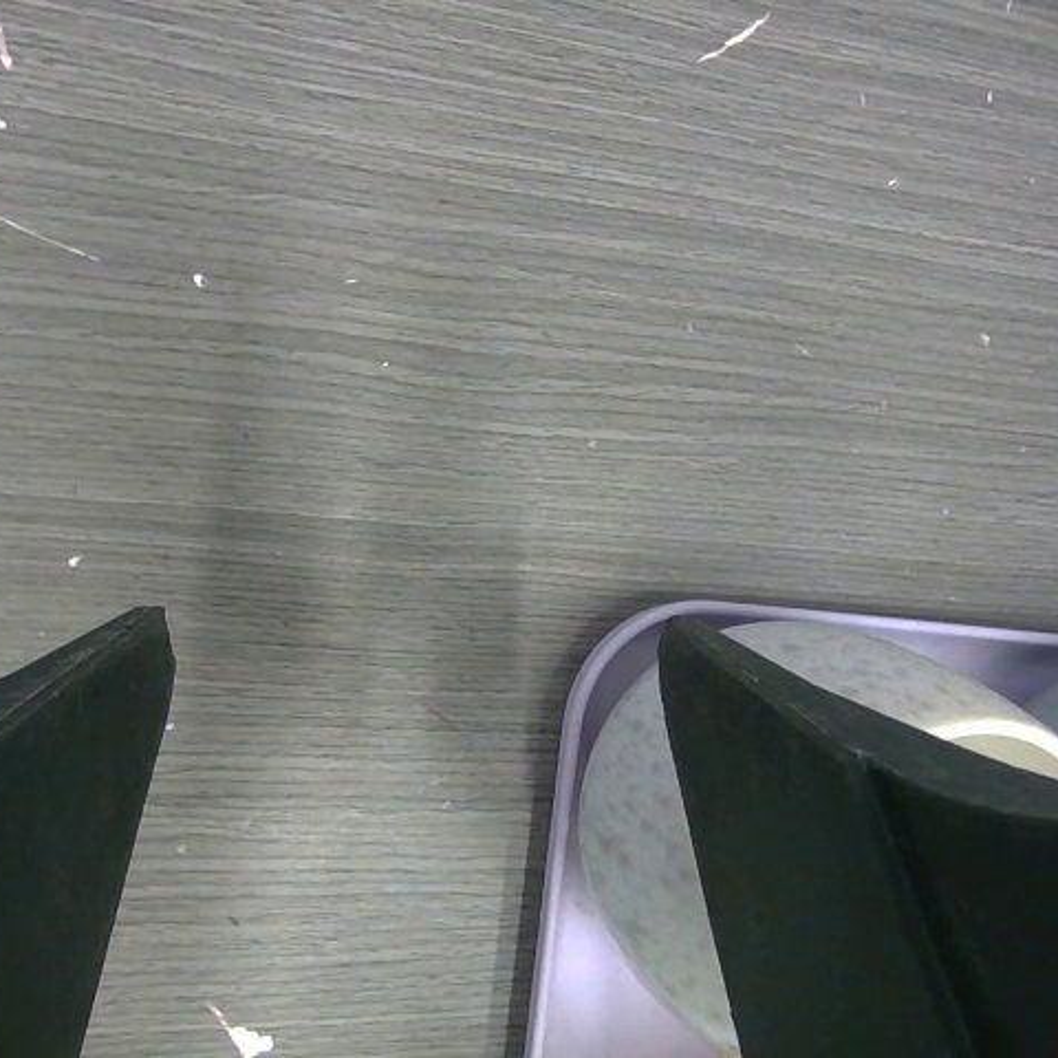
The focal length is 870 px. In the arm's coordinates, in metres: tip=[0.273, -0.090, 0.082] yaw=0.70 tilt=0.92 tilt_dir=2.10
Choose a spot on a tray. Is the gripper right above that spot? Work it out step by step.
Tray: at (594, 1008)
Going straight down, the gripper lands at: (355, 606)
Offset right in the image ≈ 0.065 m
Offset up in the image ≈ -0.107 m
Image right, in the arm's axes = (cos(yaw), sin(yaw)) = (cos(0.70), sin(0.70)) = (0.765, 0.644)
Image up, in the arm's axes = (-sin(yaw), cos(yaw)) = (-0.644, 0.765)
Move = offset right × image right + offset up × image up = 0.065 × (0.765, 0.644) + (-0.107) × (-0.644, 0.765) = (0.119, -0.040) m
New position = tip + move = (0.273, -0.090) + (0.119, -0.040) = (0.392, -0.130) m
Distance to move = √(0.119² + (-0.040)²) = 0.126 m
Lined up (within 0.02 m)? 0.126 ≥ 0.02, so no
